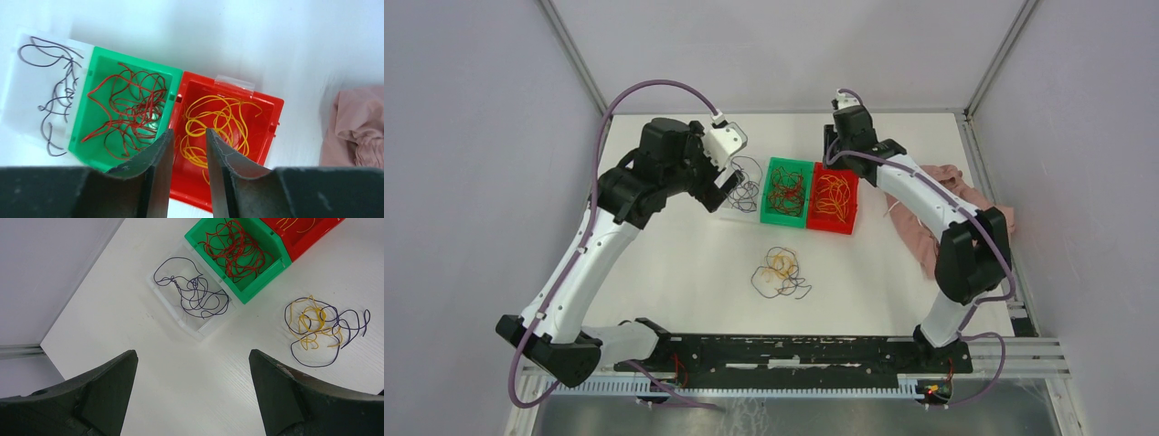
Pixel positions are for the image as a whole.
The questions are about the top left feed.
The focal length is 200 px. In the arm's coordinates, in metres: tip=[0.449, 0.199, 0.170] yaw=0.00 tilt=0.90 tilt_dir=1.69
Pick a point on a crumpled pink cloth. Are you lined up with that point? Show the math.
Crumpled pink cloth: at (358, 127)
Where the gripper would land if it went straight down: (204, 121)
Gap right in the picture: about 0.184 m
Gap up in the picture: about -0.003 m
Picture right, in the arm's axes = (cos(yaw), sin(yaw)) = (cos(0.00), sin(0.00)) = (1.000, 0.000)
Picture up, in the arm's axes = (-sin(yaw), cos(yaw)) = (0.000, 1.000)
Move = gap right * picture right + gap up * picture up = 0.184 * (1.000, 0.000) + (-0.003) * (0.000, 1.000) = (0.184, -0.003) m
New position = tip + move = (0.449, 0.199) + (0.184, -0.003) = (0.633, 0.196) m
Length of the move = sqrt(0.184^2 + (-0.003)^2) = 0.184 m
Lined up (within 0.02 m)? 0.184 >= 0.02, so no
